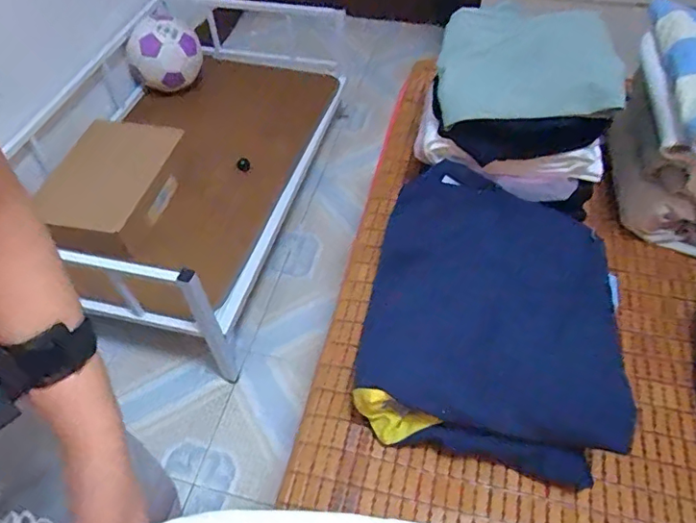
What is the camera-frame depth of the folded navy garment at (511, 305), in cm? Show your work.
Edge pixels: (455, 163), (455, 453)
Actual size across the view ≈ 35.5 cm
Size in the image = 453 − 163 = 290 px
Focal length ≈ 540 px
Distance from the camera = focal length × actual size / size in the image = 540 × 35.5 / 290 = 66.1 cm
